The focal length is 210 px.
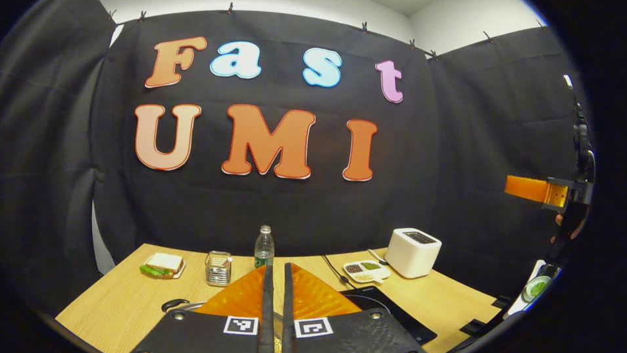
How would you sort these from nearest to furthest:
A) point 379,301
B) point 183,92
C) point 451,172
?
point 379,301
point 183,92
point 451,172

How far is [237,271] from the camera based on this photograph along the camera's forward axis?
633mm

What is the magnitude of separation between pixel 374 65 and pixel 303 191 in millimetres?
780

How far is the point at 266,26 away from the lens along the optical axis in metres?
0.704

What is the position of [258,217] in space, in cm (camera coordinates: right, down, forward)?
(-22.1, 19.1, 82.5)

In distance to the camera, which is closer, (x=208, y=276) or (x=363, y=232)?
(x=208, y=276)

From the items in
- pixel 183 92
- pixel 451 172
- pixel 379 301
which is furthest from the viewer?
pixel 451 172

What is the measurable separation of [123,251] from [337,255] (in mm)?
1007

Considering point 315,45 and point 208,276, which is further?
point 315,45

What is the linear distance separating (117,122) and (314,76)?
0.899 m

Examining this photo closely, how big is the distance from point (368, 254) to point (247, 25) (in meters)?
1.271

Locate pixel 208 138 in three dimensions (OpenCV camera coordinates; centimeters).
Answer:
(-39.5, -16.2, 71.5)

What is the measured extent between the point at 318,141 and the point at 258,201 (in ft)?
1.212

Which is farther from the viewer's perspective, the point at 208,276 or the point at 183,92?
the point at 183,92

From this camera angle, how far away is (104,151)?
556 millimetres

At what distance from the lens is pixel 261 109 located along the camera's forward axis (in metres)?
0.763

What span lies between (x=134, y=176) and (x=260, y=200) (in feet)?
1.827

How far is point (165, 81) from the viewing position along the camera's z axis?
24.01 inches

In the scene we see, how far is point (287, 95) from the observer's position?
78.8 centimetres

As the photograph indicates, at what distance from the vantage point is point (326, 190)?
90.1cm

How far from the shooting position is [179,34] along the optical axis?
58.0 cm

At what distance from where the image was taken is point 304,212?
2.908 ft

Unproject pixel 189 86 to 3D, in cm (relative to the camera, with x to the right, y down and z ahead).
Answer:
(-47.7, -40.4, 65.3)
